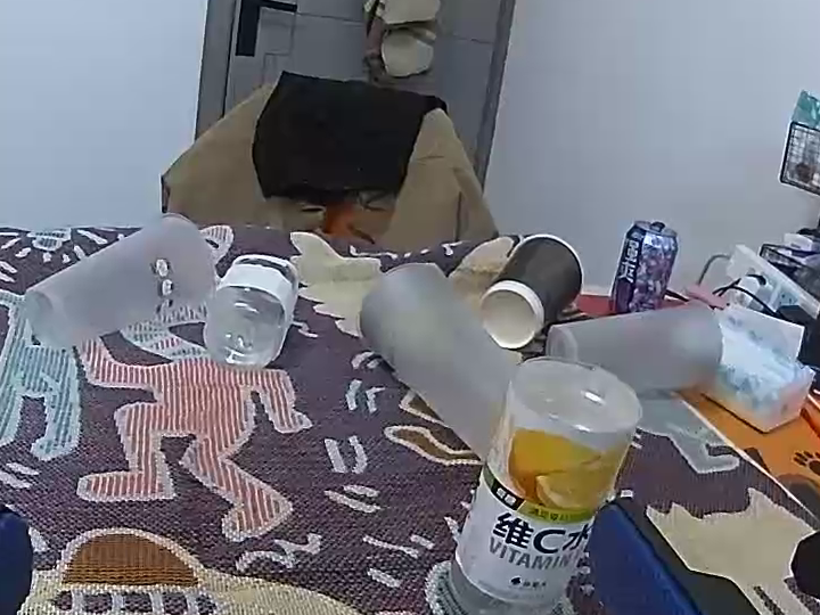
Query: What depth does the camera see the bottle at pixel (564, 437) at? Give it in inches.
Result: 10.7 in
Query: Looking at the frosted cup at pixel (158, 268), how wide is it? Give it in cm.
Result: 6.6 cm
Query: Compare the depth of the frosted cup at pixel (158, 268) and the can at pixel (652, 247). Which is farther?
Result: the can
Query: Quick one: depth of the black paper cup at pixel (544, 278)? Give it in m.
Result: 0.660 m
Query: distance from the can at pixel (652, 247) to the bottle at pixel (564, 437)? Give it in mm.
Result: 550 mm
